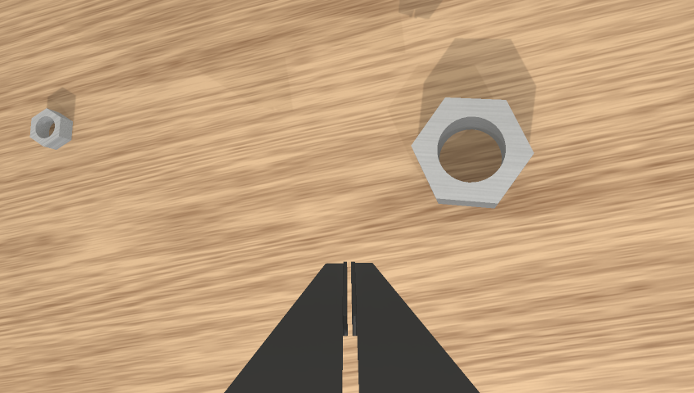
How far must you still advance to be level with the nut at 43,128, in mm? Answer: 119 millimetres
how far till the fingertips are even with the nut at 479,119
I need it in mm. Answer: 64 millimetres
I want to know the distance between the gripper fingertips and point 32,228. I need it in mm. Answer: 187 millimetres
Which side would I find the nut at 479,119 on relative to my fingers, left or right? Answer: right
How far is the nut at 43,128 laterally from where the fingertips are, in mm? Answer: left 147 millimetres
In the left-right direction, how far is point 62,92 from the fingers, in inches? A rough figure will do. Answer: left 6 inches
